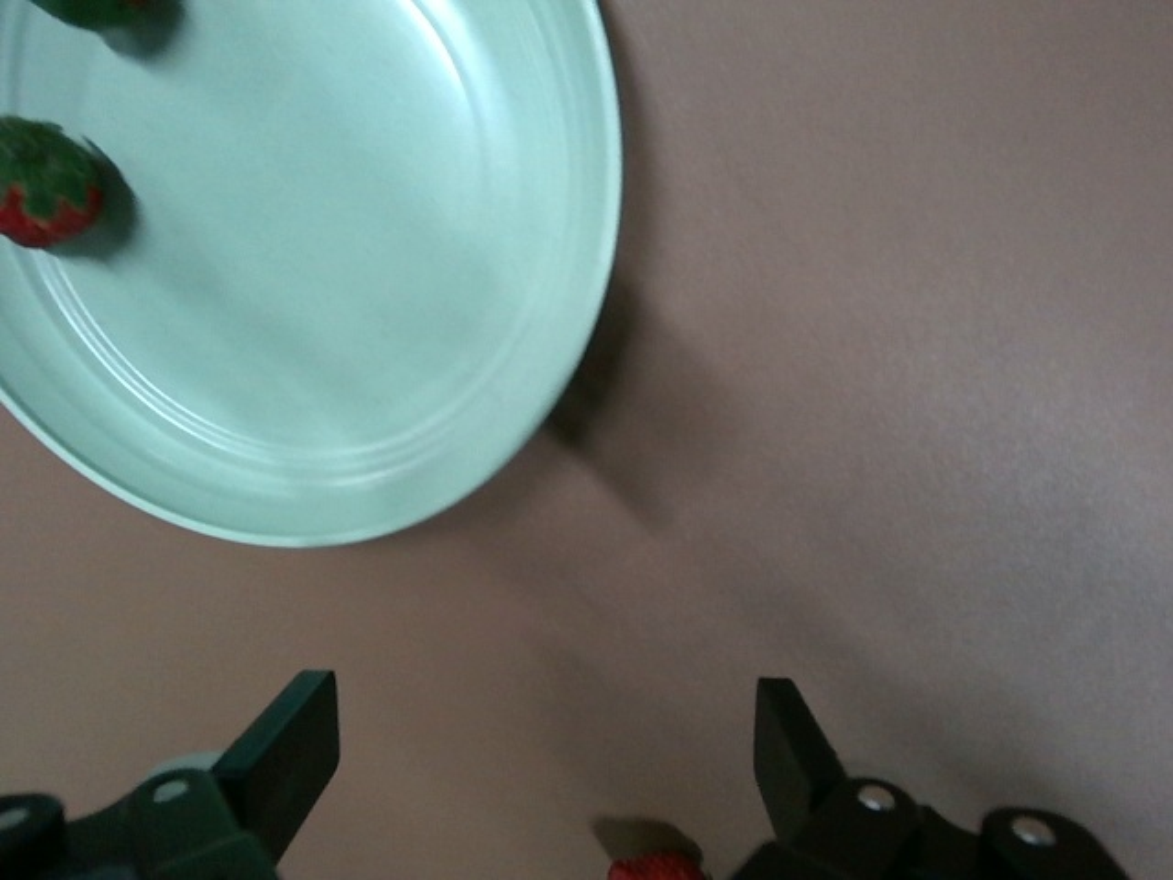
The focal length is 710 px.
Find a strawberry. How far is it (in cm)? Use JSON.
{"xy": [50, 178], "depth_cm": 18.4}
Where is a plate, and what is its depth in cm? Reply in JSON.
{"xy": [332, 303], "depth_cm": 20.0}
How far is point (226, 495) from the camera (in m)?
0.210
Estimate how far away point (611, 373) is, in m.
0.198
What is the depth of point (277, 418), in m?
0.213
